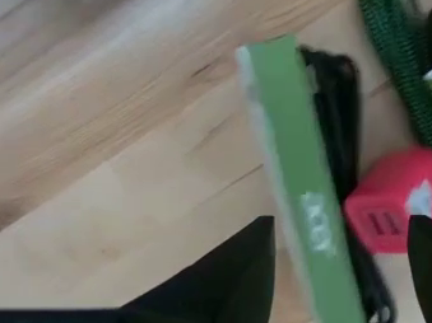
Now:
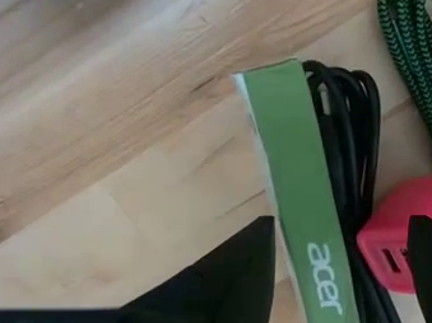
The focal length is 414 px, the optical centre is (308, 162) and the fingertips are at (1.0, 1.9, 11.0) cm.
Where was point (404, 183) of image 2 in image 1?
[387, 156]
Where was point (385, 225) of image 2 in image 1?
[371, 193]
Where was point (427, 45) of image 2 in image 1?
[403, 29]
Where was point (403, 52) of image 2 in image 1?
[382, 36]
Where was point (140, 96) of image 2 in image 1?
[143, 81]
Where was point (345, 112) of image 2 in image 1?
[331, 92]
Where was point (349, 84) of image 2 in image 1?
[335, 66]
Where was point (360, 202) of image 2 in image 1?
[348, 173]
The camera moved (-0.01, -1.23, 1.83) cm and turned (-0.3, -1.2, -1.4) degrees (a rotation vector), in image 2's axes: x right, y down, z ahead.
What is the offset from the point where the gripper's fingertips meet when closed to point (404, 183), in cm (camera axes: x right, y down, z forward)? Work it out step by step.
Match in image 1: (387, 156)
Lens distortion: small
Corrected for the turn = (387, 156) rotated by (0.3, 1.2, 1.4) degrees = (396, 156)
Parallax in y = 156 - 183 = -27 px
Pixels from centre = 156 - 162 = -6 px
Depth = (focal length · move down - pixels from centre · move ahead) / parallax = (414 · (-1.23) - (-6) · 1.83) / (-27) = (-509.22 - (-10.98)) / (-27) = -498.24 / (-27) = 18.5 cm
Right of the camera = (x - centre x) · depth / focal length = (404 - 308) · 18.5 / 414 = 4.3 cm
Down from the camera = (y - centre y) · depth / focal length = (183 - 162) · 18.5 / 414 = 0.9 cm
From the fingertips = (right, down, depth) - fingertips = (4.3, 0.9, 18.5) - (1.0, 1.9, 11.0) = (3.3, -1.0, 7.5) cm
Between the fingers? no
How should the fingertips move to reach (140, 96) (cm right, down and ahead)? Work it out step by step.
Match in image 1: (143, 81)
Lens distortion: small
Corrected for the turn = (143, 81) rotated by (0.3, 1.2, 1.4) degrees = (155, 76)
Parallax in y = 76 - 96 = -20 px
Pixels from centre = 76 - 162 = -86 px
Depth = (focal length · move down - pixels from centre · move ahead) / parallax = (414 · (-1.23) - (-86) · 1.83) / (-20) = (-509.22 - (-157.38)) / (-20) = -351.84 / (-20) = 17.6 cm
Right of the camera = (x - centre x) · depth / focal length = (140 - 308) · 17.6 / 414 = -7.1 cm
Down from the camera = (y - centre y) · depth / focal length = (96 - 162) · 17.6 / 414 = -2.8 cm
From the fingertips = (right, down, depth) - fingertips = (-7.1, -2.8, 17.6) - (1.0, 1.9, 11.0) = (-8.1, -4.7, 6.6) cm
Between the fingers? no
